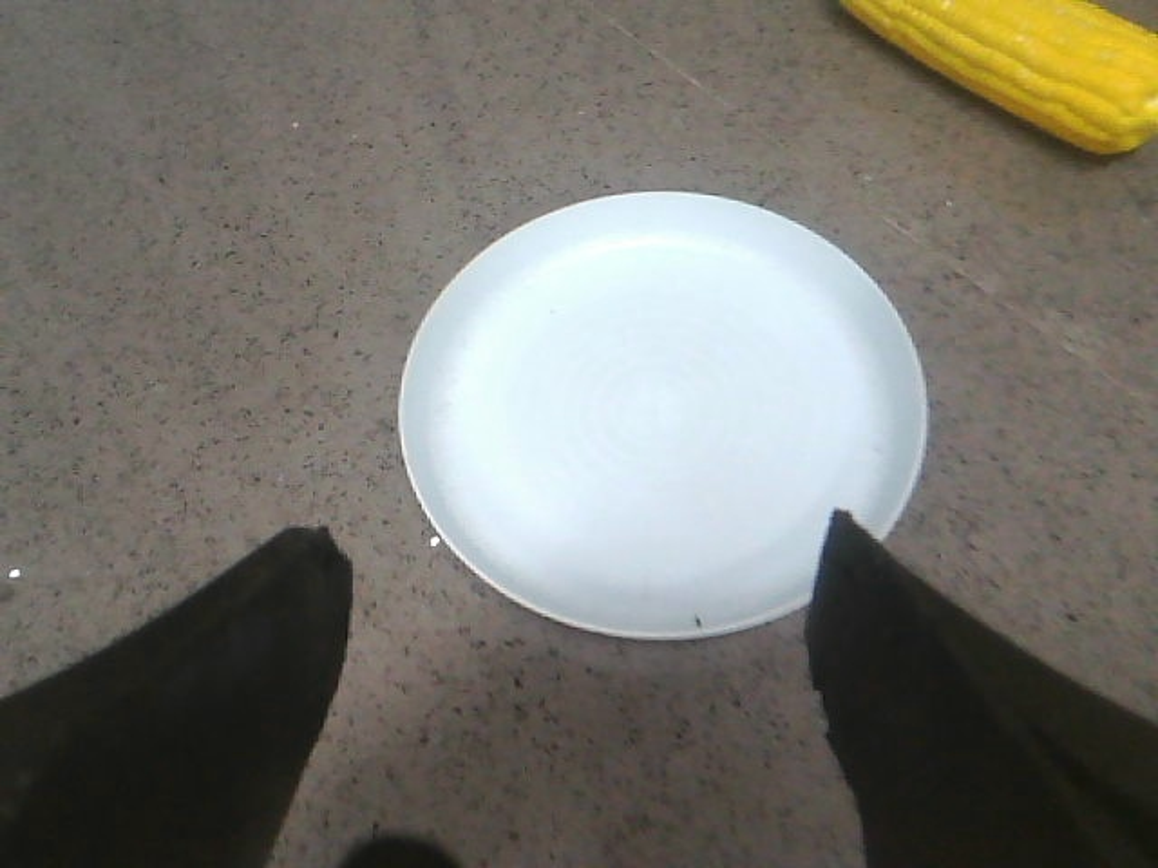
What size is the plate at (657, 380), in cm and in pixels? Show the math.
Actual size ≈ 18.0 cm
Edge pixels: (400, 415), (925, 415)
Size in pixels = 925 − 400 = 525 px
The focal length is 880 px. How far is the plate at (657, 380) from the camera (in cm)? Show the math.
Depth = focal length × actual size / size in pixels = 880 × 18.0 / 525 = 30.2 cm
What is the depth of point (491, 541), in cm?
29.5
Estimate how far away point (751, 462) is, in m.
0.311
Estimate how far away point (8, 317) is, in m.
0.371
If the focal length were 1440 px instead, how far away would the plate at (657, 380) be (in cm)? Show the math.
Depth = focal length × actual size / size in pixels = 1440 × 18.0 / 525 = 49.4 cm
